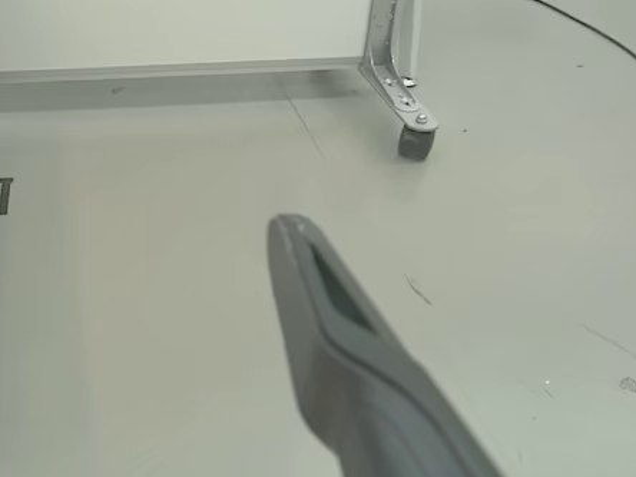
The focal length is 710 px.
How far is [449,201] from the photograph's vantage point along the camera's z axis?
948 millimetres

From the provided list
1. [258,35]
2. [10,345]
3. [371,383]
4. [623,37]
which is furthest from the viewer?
[623,37]

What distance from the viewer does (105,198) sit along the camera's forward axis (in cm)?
85.2

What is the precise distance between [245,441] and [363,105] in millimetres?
666

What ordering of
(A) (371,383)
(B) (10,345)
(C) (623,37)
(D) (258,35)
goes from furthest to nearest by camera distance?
(C) (623,37) → (D) (258,35) → (B) (10,345) → (A) (371,383)

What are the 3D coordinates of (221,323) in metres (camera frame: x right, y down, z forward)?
(-0.097, 0.085, 0.712)

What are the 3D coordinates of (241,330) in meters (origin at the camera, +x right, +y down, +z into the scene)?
(-0.077, 0.091, 0.711)

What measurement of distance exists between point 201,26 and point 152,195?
0.264 metres

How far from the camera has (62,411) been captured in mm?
591

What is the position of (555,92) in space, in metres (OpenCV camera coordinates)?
(0.352, -0.229, 1.238)

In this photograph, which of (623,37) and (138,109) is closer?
(138,109)

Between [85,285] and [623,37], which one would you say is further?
[623,37]

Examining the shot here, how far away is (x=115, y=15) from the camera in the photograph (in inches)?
36.06

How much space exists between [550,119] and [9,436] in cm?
90.8

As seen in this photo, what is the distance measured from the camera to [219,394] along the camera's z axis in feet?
2.099

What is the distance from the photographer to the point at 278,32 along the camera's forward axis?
39.91 inches

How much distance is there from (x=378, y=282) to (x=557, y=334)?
0.564 ft

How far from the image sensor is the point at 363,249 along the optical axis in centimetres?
84.1

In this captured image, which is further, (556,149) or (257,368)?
(556,149)

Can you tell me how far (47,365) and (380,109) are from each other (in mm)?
684

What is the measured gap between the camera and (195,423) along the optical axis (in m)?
0.611

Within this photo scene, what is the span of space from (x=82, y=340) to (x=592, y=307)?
52.0 cm

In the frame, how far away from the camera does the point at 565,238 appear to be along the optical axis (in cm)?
91.9
